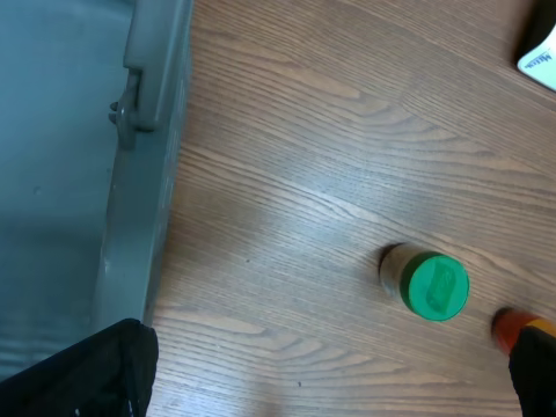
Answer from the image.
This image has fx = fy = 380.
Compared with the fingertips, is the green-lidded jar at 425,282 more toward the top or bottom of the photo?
Top
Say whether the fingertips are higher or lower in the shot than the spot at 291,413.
Higher
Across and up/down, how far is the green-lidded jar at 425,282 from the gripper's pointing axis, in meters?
Right by 0.091 meters, down by 0.149 meters
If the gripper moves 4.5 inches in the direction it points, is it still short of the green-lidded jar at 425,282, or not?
Yes
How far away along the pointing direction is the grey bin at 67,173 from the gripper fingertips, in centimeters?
26.7 centimeters
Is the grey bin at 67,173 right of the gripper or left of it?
Left
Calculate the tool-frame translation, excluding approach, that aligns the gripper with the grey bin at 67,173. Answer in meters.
Left by 0.254 meters, down by 0.054 meters
